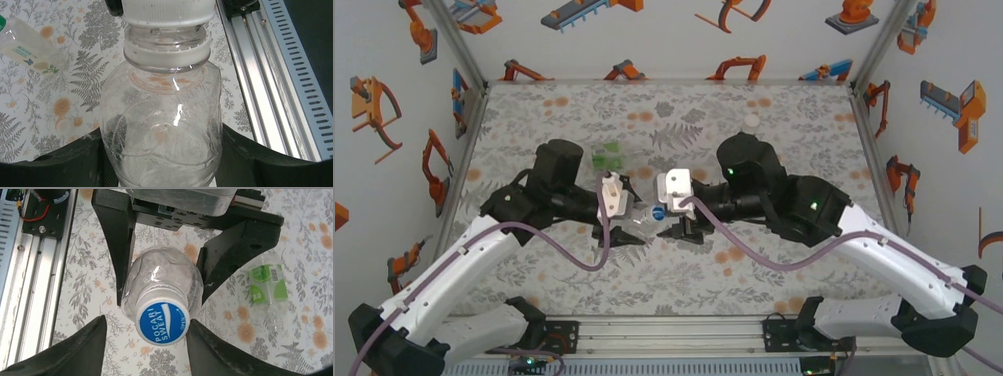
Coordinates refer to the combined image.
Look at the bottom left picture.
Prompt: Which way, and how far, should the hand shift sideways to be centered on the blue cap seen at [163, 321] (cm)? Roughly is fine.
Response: To line the gripper up with the blue cap seen at [163, 321], it needs to move 1 cm right.

